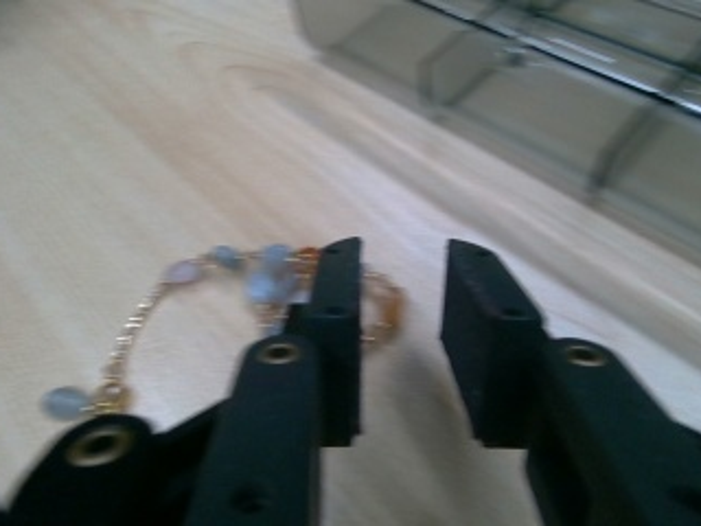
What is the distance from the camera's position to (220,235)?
15.1 centimetres

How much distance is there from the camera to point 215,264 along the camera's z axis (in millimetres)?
145

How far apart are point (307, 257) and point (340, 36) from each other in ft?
0.358

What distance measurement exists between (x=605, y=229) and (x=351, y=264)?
8.4 centimetres

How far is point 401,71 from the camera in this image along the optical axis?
17.9 cm

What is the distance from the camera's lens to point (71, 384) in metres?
0.131

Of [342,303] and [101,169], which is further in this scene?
[101,169]

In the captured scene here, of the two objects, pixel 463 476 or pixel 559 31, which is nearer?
pixel 463 476

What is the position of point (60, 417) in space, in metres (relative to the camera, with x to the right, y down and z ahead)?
(-0.076, 0.041, 0.126)

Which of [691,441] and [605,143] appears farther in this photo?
[605,143]

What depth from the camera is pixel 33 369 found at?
13.5cm

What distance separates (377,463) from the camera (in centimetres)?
10.8

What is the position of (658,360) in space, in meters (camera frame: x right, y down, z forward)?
(0.073, 0.023, 0.110)

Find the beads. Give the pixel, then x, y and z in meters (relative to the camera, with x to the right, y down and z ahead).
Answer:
(268, 281), at (-0.023, 0.005, 0.137)

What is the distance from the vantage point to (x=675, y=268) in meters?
0.122

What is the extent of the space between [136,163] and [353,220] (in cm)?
8.7

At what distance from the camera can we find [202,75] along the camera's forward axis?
19.7cm

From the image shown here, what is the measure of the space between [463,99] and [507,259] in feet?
0.220
